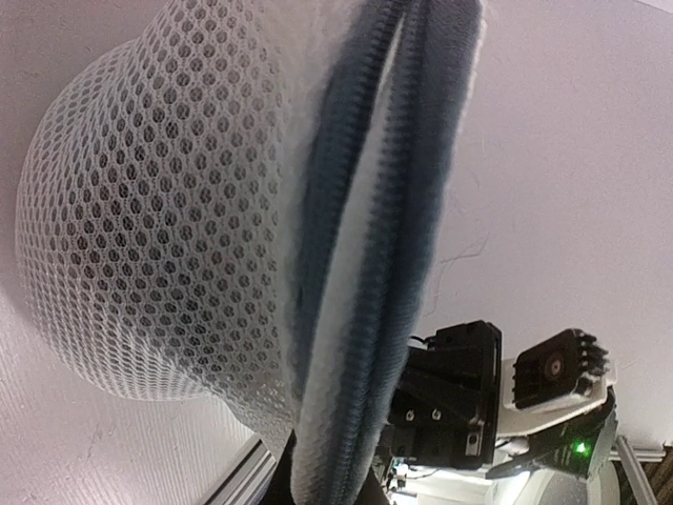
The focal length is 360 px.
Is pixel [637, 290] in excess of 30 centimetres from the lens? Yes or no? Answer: yes
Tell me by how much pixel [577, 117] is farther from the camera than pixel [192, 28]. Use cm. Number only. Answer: 49.1
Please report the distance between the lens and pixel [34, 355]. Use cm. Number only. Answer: 10.6
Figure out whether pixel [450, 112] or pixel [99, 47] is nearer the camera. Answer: pixel [450, 112]
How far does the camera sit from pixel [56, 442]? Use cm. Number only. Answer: 11.4
